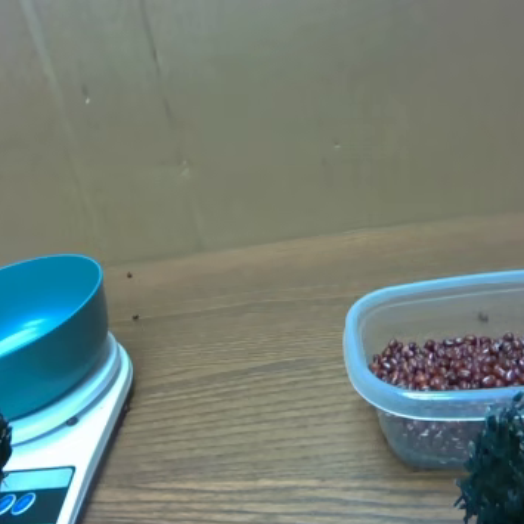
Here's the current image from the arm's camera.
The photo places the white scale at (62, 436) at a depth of 34.2 cm.
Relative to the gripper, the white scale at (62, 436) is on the left.
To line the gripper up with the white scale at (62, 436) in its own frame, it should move 13.1 cm left and 18.3 cm down.
